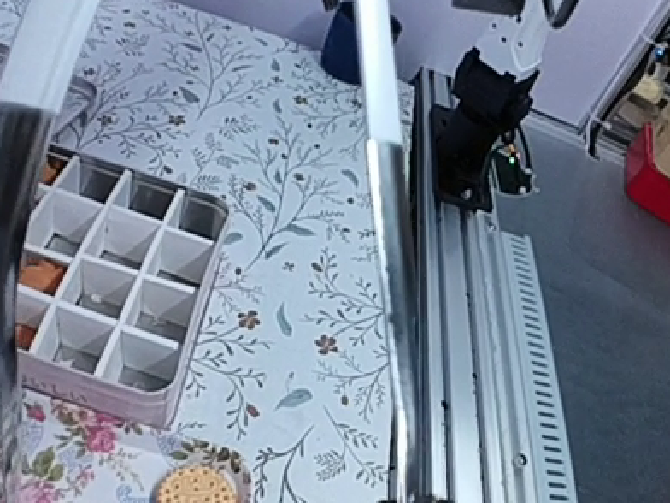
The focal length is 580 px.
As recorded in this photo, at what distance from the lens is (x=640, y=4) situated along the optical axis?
0.717 meters

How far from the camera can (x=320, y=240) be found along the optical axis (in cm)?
52.7

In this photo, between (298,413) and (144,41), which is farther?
(144,41)

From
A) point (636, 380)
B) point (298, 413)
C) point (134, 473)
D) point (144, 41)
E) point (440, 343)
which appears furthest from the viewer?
point (144, 41)

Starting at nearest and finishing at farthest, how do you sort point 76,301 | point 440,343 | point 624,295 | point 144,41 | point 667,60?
point 76,301 → point 440,343 → point 624,295 → point 144,41 → point 667,60

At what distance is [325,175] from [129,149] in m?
0.199

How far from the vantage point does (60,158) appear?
42.9 cm

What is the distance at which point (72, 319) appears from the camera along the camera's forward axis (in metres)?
0.343

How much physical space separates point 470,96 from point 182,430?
1.472ft

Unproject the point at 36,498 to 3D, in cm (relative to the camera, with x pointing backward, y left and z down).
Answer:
(-29.8, 18.1, 14.5)

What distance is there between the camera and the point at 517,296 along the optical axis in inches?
21.72

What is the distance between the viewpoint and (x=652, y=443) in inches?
18.41

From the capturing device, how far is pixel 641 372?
0.531 meters

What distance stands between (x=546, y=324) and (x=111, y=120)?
474 mm

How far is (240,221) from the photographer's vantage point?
51.0 centimetres

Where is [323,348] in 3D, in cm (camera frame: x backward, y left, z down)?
(-44.6, 0.9, 7.4)

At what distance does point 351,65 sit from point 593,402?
49.8 centimetres

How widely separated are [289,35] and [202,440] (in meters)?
0.604

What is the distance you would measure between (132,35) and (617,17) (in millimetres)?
679

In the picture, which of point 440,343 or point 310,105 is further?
point 310,105

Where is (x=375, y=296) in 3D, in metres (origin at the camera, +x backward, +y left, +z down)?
(-0.502, -0.034, 0.039)

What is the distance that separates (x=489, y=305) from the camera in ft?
1.743

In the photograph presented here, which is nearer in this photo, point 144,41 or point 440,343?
point 440,343
